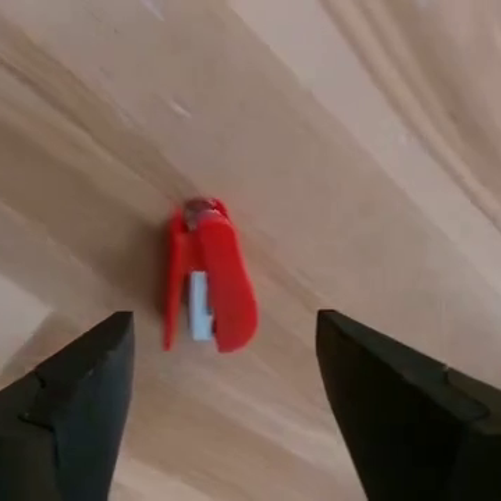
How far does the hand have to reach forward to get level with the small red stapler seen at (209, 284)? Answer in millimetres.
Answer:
17mm
